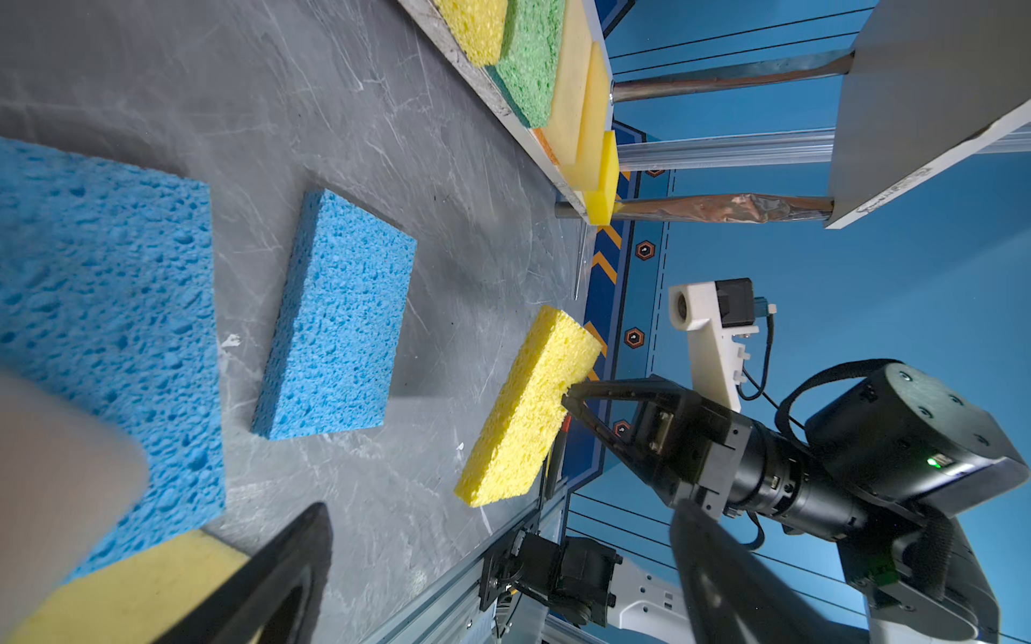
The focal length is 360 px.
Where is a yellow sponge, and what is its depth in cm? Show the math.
Position in the image: (527, 412)
Endpoints: (483, 505), (575, 321)
Size in the image = √((575 − 483)² + (505 − 321)²) = 206 px
Physical size ≈ 12.1 cm
Distance = focal length × physical size ÷ size in the image = 360 × 12.1 ÷ 206 = 21.1 cm
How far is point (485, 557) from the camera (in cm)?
45.8
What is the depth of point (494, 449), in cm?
22.1
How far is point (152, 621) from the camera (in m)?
0.135
